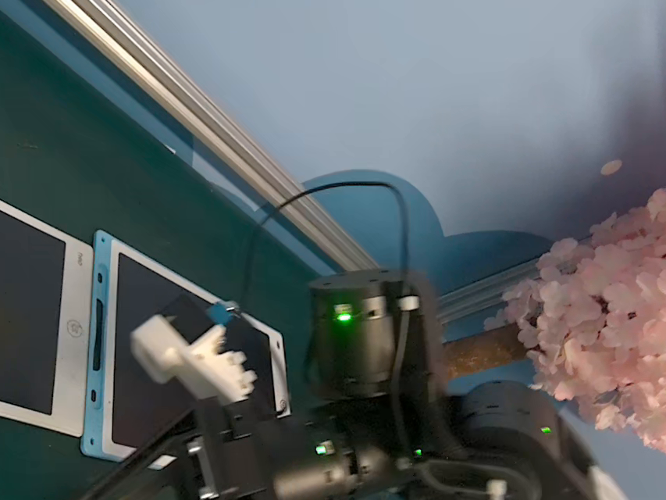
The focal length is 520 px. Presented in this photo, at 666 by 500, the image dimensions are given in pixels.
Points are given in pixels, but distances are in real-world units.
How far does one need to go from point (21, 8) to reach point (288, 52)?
239mm

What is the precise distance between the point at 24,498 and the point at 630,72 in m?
0.64

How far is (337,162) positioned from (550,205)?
0.983 feet

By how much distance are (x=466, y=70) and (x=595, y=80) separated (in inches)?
5.25

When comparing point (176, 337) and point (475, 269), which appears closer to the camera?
point (176, 337)

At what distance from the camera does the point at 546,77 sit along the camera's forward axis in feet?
1.94

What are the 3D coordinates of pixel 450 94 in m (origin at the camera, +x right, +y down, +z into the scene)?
(0.114, -0.147, 0.592)

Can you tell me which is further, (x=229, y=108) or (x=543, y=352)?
(x=543, y=352)

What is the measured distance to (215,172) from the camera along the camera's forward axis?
0.62m

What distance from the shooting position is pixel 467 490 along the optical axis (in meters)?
0.25

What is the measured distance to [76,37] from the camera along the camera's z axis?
45.3 centimetres

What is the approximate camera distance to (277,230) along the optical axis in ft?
2.29

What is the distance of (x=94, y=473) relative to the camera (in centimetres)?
33.1

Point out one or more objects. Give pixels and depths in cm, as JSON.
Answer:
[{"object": "blue-framed tablet", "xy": [122, 294], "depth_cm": 41.5}]

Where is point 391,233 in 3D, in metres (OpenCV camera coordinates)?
(0.074, -0.017, 0.763)

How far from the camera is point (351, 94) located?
576 mm

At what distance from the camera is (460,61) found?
56.2 cm

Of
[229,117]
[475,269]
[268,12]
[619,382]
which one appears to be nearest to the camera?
[268,12]
